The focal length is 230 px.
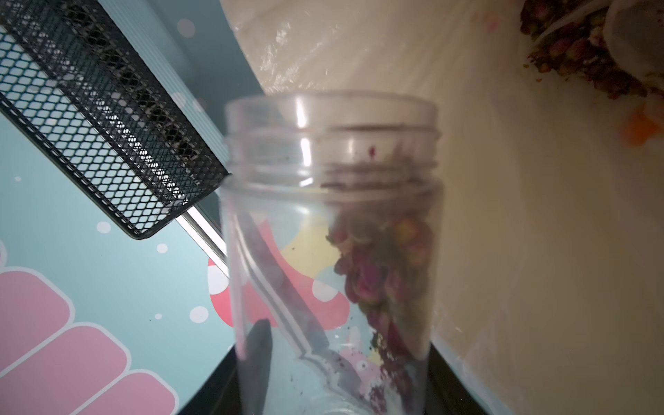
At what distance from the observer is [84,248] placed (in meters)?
0.33

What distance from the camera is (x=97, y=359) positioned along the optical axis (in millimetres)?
350

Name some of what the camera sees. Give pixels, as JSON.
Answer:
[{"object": "tipped jar", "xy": [330, 215]}, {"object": "tea", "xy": [380, 265]}]

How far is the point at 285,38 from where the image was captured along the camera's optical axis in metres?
0.14

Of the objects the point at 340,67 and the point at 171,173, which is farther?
the point at 171,173

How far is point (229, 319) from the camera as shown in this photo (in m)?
0.40

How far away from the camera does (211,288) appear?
38.1 cm

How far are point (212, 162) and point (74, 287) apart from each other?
1.097ft

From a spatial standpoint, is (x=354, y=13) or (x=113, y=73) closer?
(x=354, y=13)

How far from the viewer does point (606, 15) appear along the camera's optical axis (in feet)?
0.55

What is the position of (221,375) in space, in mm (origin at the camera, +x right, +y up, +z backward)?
(-32, -46, -65)

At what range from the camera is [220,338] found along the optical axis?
1.301 ft

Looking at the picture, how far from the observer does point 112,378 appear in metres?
0.36

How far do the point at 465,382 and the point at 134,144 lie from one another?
25.3 centimetres

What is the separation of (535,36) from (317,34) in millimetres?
210

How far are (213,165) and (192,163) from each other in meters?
0.01

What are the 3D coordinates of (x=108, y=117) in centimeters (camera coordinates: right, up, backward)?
(-16.6, 5.7, -16.9)
